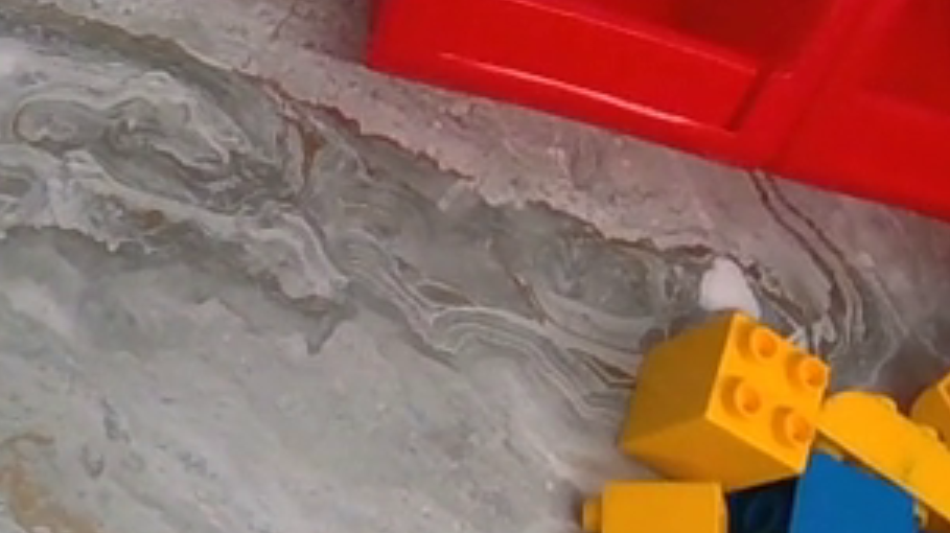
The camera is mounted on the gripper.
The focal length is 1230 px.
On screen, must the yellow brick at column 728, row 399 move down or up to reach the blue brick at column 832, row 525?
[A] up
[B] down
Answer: [B] down
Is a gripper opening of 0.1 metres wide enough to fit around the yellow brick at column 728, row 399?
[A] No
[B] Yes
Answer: [B] Yes
